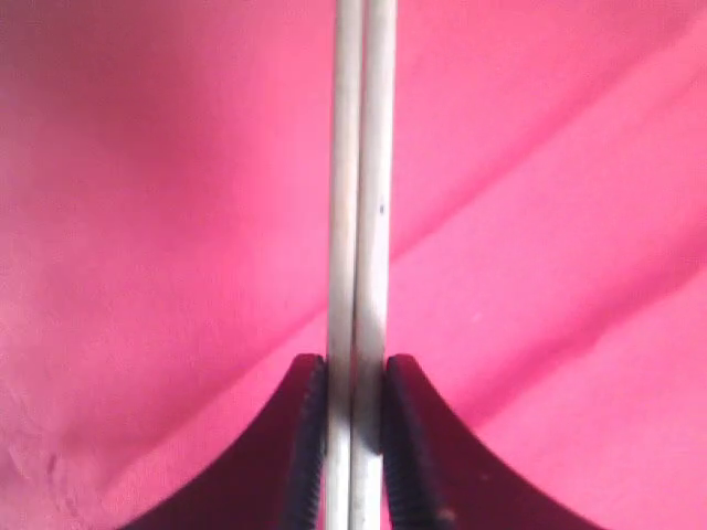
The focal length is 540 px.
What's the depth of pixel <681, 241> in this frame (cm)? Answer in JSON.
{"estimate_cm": 17}
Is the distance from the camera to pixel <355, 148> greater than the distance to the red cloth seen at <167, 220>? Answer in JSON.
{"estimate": false}
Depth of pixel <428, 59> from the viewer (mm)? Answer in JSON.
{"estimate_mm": 159}
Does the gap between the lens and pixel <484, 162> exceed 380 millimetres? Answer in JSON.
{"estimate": false}
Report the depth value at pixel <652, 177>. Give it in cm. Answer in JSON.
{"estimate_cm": 17}
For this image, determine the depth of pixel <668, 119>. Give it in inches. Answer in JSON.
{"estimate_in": 7}
